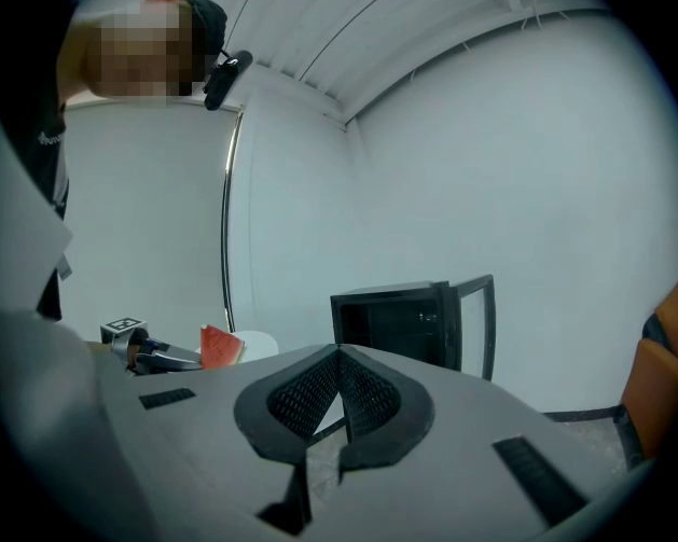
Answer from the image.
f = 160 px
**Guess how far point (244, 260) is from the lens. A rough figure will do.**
29 in

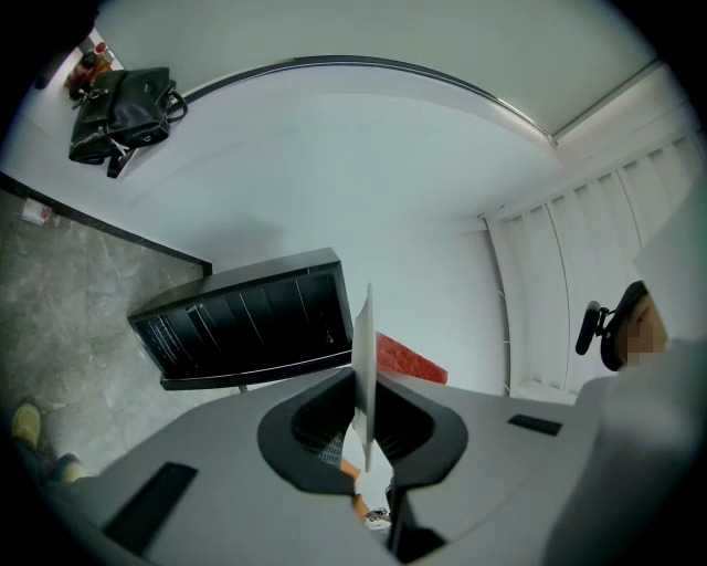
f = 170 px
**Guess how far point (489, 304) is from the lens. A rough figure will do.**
59 in

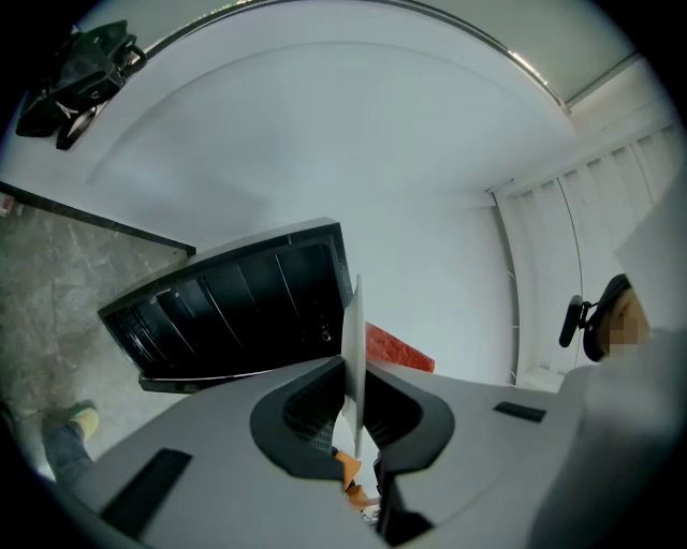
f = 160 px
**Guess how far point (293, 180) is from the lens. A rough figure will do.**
27 in

